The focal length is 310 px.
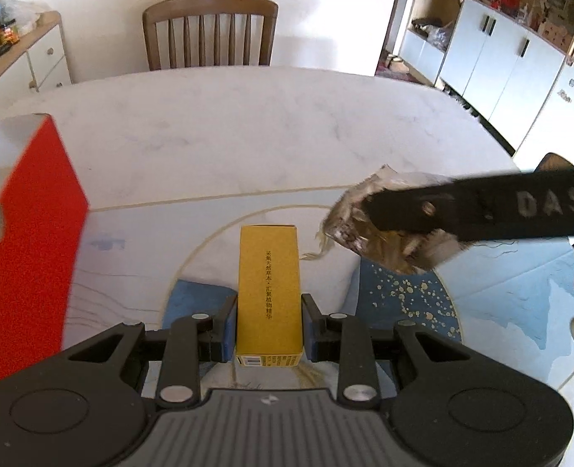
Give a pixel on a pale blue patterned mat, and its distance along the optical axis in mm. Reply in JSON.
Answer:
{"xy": [418, 308], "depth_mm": 247}

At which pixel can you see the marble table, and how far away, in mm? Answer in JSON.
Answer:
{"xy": [251, 124], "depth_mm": 369}

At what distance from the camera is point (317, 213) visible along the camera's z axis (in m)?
0.29

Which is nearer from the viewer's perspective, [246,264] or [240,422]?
[240,422]

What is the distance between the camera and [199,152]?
32.6cm

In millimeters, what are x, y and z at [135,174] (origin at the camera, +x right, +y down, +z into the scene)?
(-157, -62, 295)

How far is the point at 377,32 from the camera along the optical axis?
3.610ft

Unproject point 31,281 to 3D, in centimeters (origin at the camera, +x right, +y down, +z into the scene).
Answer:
(-16.7, 3.3, 15.3)

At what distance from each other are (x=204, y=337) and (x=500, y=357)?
270 millimetres

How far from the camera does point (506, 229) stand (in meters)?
0.07

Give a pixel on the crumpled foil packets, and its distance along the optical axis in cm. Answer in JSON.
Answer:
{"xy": [356, 203], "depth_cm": 15.5}

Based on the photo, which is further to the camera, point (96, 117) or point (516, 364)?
point (96, 117)

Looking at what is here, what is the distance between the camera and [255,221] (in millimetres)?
279

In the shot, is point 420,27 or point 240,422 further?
point 420,27

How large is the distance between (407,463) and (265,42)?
1.15m

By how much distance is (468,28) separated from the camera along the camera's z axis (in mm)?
1698

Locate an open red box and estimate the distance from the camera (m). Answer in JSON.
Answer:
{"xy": [34, 241], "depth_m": 0.161}

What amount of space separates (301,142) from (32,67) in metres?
0.83

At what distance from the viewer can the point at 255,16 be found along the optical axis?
2.880 ft

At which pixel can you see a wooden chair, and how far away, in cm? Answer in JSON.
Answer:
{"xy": [210, 5], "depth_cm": 80.0}

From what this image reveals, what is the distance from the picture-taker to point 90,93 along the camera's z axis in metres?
0.39

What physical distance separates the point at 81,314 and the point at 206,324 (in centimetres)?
16.3

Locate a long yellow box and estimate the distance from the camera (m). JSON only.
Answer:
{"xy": [268, 283], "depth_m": 0.144}
